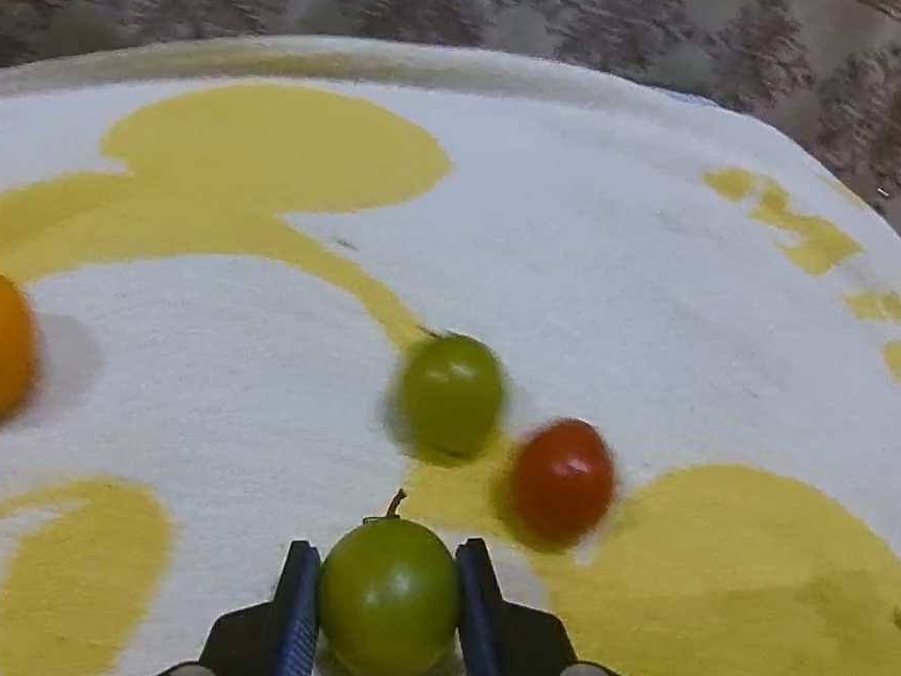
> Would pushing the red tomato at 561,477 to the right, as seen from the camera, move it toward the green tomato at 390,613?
No.
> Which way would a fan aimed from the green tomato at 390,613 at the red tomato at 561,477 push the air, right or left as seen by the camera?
Right.
